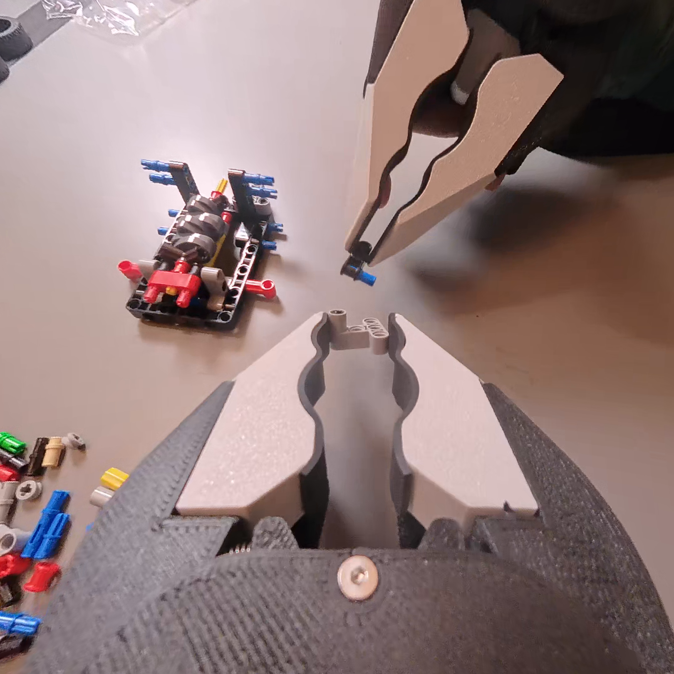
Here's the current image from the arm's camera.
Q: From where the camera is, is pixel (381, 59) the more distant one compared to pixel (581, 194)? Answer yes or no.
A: no
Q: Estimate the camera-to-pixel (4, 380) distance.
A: about 0.176 metres
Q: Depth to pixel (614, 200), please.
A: about 0.231 metres
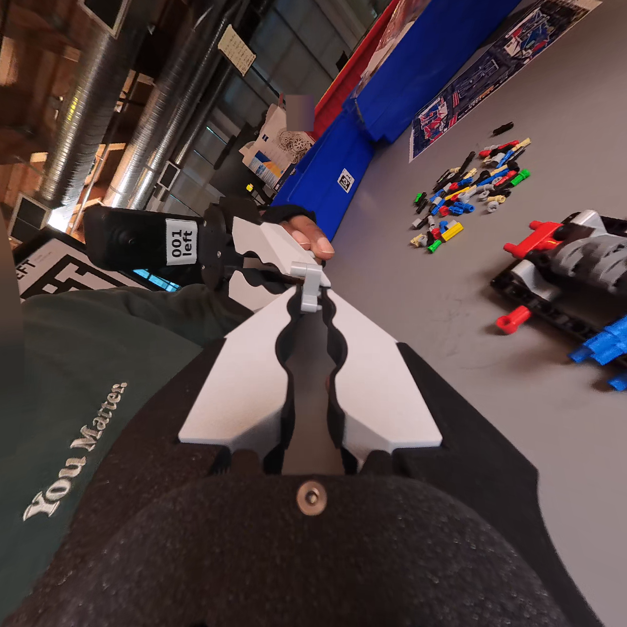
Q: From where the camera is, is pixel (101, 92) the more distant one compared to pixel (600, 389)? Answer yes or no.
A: yes
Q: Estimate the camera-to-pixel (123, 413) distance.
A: about 0.245 metres
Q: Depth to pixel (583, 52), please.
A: about 0.228 metres
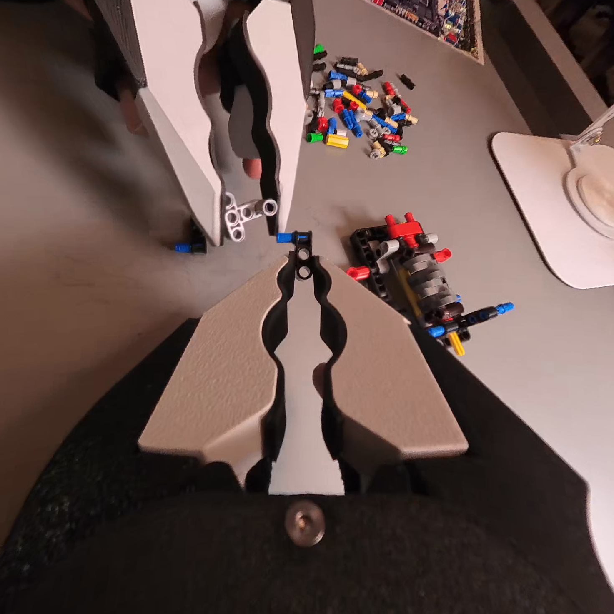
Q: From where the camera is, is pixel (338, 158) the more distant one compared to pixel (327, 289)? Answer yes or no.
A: yes
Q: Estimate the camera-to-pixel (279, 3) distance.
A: about 0.140 metres
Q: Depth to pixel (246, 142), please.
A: about 0.177 metres
